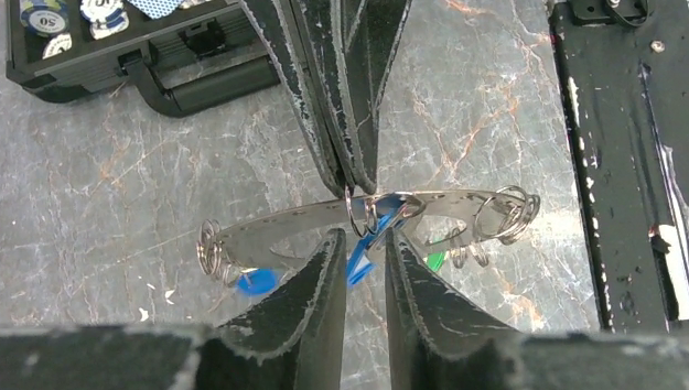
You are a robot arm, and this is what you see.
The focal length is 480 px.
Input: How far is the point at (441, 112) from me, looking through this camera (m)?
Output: That's 0.404m.
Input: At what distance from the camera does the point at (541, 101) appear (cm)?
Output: I'd estimate 39.3cm.
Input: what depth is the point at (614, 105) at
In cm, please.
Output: About 38.1cm from the camera.
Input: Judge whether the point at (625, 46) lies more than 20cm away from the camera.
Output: Yep
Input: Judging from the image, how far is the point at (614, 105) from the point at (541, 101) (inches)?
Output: Just about 2.3in.
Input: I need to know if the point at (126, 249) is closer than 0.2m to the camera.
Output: Nope
